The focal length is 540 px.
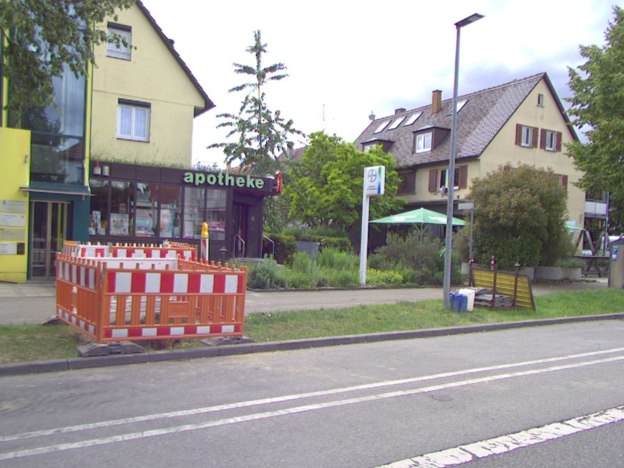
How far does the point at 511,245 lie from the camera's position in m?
21.0

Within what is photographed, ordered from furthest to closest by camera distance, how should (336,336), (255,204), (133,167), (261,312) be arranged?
(255,204) > (133,167) > (261,312) > (336,336)

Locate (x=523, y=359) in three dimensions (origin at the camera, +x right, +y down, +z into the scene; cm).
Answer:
(288, 166, 770)

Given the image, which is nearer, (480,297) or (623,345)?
(623,345)

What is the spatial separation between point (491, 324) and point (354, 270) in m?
5.71

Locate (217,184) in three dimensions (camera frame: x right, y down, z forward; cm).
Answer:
(-334, -168, 1874)

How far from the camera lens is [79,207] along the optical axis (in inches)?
551

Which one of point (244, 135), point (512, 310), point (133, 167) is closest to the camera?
point (512, 310)

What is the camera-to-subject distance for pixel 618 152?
855 inches

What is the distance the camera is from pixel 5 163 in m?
13.0

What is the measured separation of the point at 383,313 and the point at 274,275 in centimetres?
444

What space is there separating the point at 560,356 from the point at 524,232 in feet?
45.1

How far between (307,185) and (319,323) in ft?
72.7

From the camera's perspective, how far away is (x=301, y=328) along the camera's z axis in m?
8.90

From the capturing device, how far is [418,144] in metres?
37.7

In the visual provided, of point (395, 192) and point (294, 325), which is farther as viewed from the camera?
point (395, 192)

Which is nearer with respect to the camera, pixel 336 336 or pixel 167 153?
pixel 336 336

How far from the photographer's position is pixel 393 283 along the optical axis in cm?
1683

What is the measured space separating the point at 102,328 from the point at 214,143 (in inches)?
877

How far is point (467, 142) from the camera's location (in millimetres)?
33754

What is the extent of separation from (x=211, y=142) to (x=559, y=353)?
22467 millimetres

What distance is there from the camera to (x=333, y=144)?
112 ft

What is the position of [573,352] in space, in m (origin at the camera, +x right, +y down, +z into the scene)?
(3.84, 1.69, 8.39)
